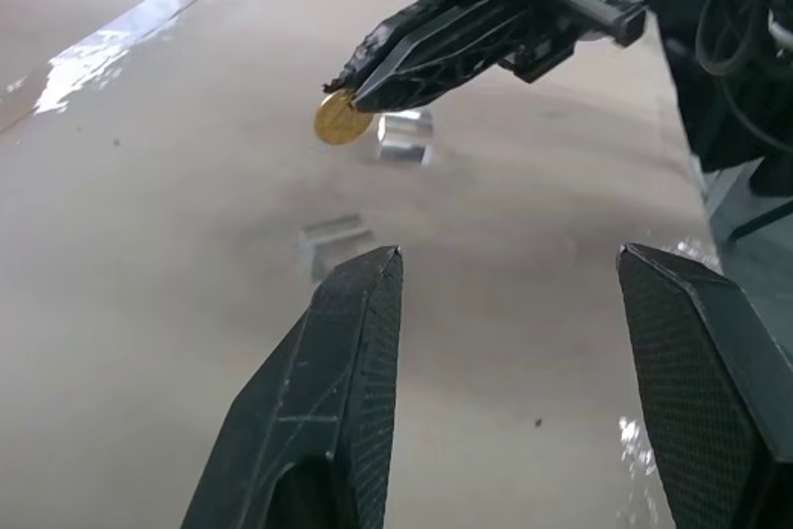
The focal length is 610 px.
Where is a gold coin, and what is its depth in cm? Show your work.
Pixel: (338, 123)
Edges: (319, 138), (353, 107)
Apparent size = sqrt((353 - 319)^2 + (138 - 107)^2) = 46 px
Actual size ≈ 1.7 cm
Depth = focal length * actual size / apparent size = 610 * 1.7 / 46 = 22.5 cm
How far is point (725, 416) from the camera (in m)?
0.06
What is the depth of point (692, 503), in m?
0.07
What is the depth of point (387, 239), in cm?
29.3
